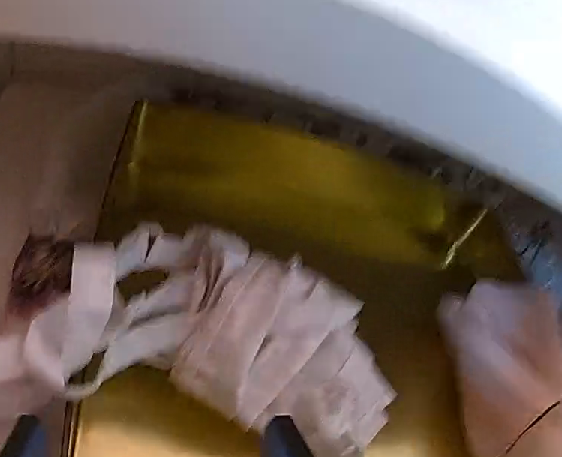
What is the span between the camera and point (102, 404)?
174 millimetres

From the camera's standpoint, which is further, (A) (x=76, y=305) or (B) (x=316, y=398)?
(B) (x=316, y=398)

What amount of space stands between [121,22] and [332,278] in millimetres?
224

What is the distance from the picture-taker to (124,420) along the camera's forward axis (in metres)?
0.17

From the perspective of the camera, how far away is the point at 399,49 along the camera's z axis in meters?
0.10

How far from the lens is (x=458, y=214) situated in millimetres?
357

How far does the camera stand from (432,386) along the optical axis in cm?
25.9

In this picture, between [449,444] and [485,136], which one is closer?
[485,136]

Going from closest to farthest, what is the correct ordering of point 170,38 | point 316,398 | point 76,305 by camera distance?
point 170,38 < point 76,305 < point 316,398

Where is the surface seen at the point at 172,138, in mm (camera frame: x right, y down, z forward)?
(-63, -55, 269)

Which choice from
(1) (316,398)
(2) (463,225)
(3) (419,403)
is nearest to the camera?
(1) (316,398)

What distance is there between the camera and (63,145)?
25.5cm

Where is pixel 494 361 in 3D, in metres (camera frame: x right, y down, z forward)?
(0.127, 0.070, 0.240)

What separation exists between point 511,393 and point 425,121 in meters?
0.19

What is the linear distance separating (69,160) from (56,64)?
131mm

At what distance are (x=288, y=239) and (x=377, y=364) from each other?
9.5 centimetres

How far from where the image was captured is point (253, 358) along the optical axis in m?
0.17

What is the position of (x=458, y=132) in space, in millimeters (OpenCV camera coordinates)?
(47, -25, 112)

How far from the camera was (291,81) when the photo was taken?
99 mm

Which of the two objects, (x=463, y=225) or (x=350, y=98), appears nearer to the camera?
(x=350, y=98)

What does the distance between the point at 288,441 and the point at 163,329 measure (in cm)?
7.9

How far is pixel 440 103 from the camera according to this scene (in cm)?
10.6
